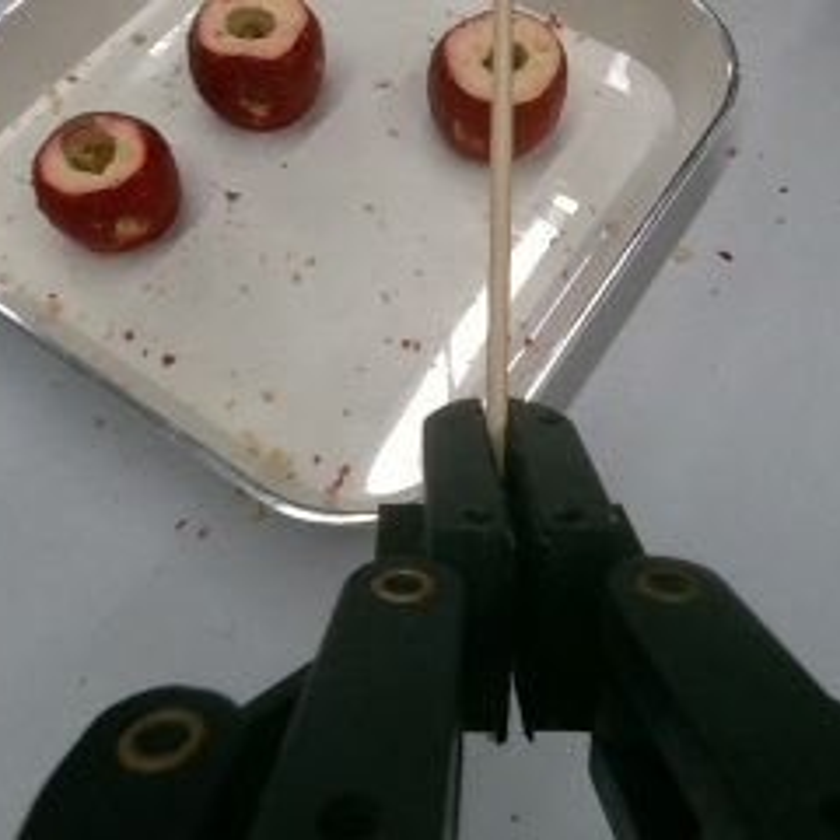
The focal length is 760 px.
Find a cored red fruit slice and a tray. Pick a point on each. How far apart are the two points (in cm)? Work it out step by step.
Cored red fruit slice: at (106, 180), depth ≈ 15.1 cm
Tray: at (281, 330), depth ≈ 15.9 cm
Difference across the image ≈ 4.5 cm
Depth difference = 15.9 − 15.1 = 0.8 cm
Total distance = √(difference across the image² + depth difference²) = √(4.5² + 0.8²) = 4.6 cm
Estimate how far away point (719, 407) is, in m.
0.155
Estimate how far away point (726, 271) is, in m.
0.167
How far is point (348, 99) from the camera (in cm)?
18.2
